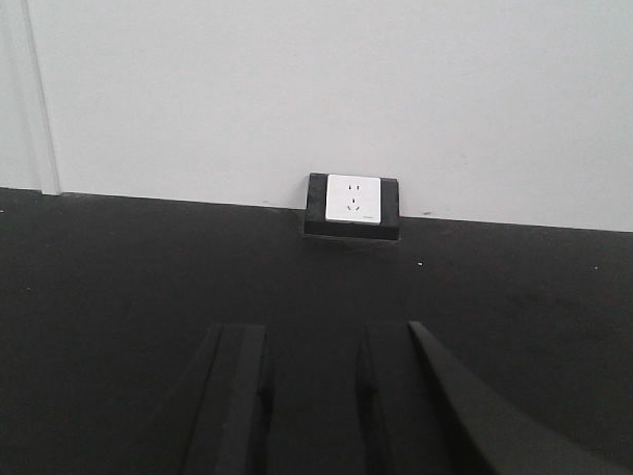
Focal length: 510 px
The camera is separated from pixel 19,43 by 74.7 centimeters.
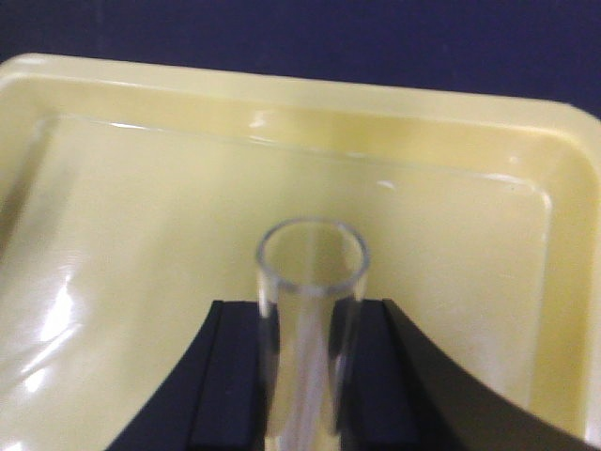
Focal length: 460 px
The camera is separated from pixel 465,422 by 6.7 centimeters.
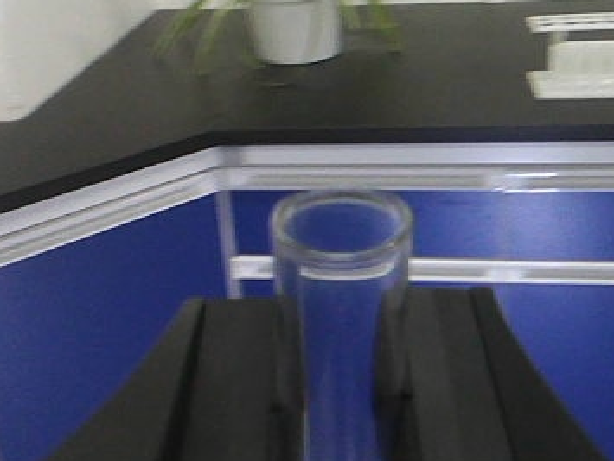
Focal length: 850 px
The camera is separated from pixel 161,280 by 118.7 centimeters.
